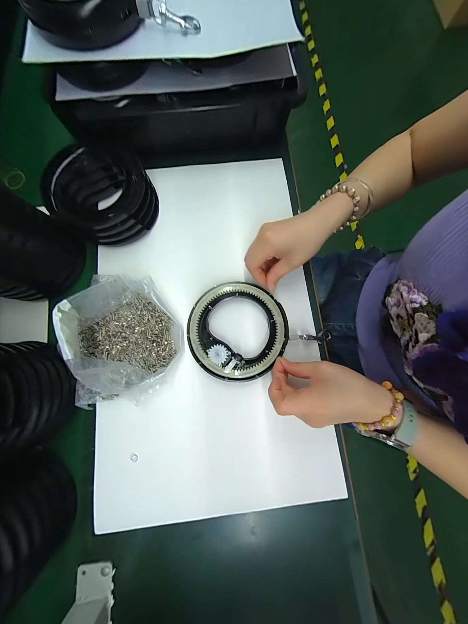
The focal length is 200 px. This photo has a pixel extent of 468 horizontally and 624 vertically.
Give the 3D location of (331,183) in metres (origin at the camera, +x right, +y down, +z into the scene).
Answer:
(0.599, -0.790, 1.236)

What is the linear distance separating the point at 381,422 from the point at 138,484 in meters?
0.29

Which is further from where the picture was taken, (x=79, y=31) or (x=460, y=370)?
(x=79, y=31)

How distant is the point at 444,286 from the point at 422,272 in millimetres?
24

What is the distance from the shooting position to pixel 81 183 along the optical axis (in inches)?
11.24

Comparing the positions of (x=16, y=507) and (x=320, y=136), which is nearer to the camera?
(x=16, y=507)

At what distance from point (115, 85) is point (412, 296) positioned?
1.459 feet

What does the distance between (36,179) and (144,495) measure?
50.9 cm

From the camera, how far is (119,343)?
262mm

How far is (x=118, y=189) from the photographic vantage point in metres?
0.32

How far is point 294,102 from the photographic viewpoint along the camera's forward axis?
273mm

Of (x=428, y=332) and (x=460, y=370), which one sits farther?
(x=428, y=332)

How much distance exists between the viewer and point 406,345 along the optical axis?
215mm

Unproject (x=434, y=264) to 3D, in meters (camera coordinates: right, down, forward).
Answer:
(0.181, -0.043, 0.181)

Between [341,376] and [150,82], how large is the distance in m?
0.44

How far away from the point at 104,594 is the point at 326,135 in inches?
74.61

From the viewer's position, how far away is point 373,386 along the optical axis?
0.708ft

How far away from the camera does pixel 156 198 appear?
1.020 ft

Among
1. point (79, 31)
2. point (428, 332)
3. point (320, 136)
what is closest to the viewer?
point (428, 332)

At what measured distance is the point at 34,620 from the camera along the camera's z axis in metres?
0.24

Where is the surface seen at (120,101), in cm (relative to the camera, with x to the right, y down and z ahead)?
(-15.1, -27.9, 26.6)

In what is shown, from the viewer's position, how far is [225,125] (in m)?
0.33

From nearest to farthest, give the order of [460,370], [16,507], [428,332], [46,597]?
1. [460,370]
2. [428,332]
3. [16,507]
4. [46,597]
